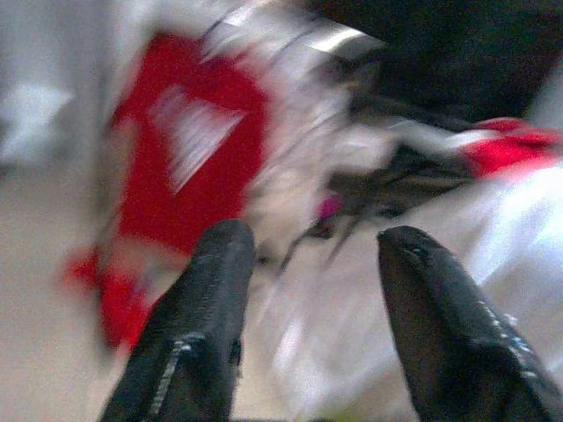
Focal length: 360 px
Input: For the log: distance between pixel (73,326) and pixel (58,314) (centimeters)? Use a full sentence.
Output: From pixel (73,326) to pixel (58,314) it is 5.6 cm.
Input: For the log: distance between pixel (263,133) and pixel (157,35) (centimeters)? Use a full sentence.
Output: From pixel (263,133) to pixel (157,35) it is 33.8 cm.
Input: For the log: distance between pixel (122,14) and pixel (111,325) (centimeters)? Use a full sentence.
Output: From pixel (122,14) to pixel (111,325) it is 83.5 cm.
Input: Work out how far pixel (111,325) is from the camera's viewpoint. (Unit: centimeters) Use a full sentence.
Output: In this image, the depth of pixel (111,325) is roughly 91.1 cm.
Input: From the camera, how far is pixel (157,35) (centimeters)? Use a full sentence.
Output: From where the picture was taken, pixel (157,35) is about 83.8 cm away.
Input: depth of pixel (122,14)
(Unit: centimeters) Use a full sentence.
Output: The distance between the lens and pixel (122,14) is 96.5 cm.
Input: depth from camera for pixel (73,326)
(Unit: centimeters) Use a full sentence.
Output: The photo places pixel (73,326) at a depth of 90.7 cm.
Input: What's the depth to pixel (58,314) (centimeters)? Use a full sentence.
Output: The z-distance from the camera to pixel (58,314) is 92.0 cm.
